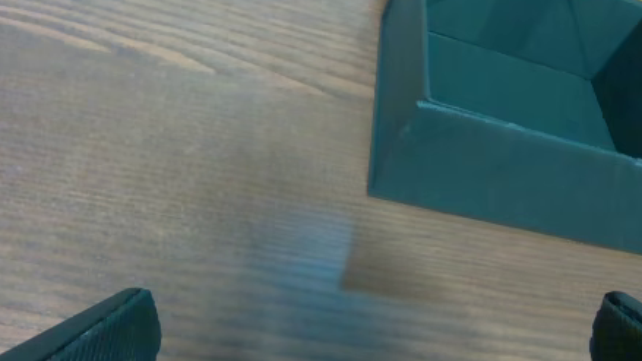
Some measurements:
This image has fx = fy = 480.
Query: Estimate the real-world distance between the spot at pixel column 195, row 136 and the spot at pixel column 587, row 350. (Unit: cm) Format: JSON
Result: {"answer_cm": 24.2}
Query: How far away from the viewer does the spot at pixel column 208, row 34 sit, in cm? Format: JSON
Result: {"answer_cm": 32.3}
Query: distance camera the spot at pixel column 290, row 332
(Unit: cm) Format: JSON
Result: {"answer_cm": 22.1}
Query: Please report the distance between the lens and the spot at pixel column 533, row 268. (Unit: cm) Format: JSON
Result: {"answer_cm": 26.7}
Query: Please report the distance between the lens and the spot at pixel column 587, row 350. (Unit: cm) Format: JSON
Result: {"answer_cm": 24.4}
Query: Say whether the spot at pixel column 597, row 193 is located less than 46 cm from the camera that shot this. Format: JSON
Result: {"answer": true}
